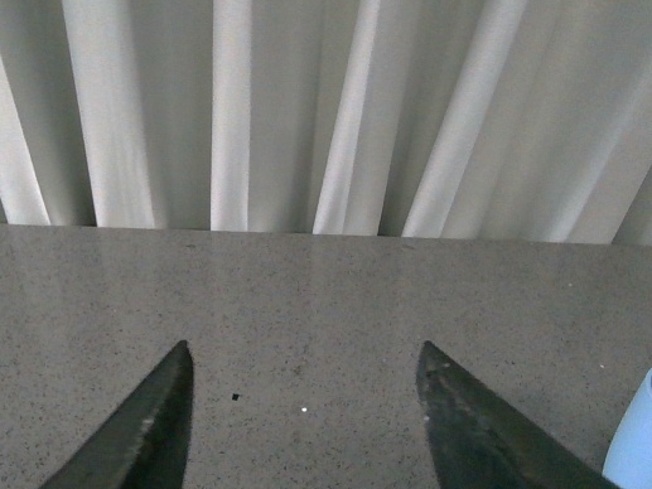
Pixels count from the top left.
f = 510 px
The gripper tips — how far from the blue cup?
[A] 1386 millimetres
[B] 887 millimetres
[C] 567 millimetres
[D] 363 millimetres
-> D
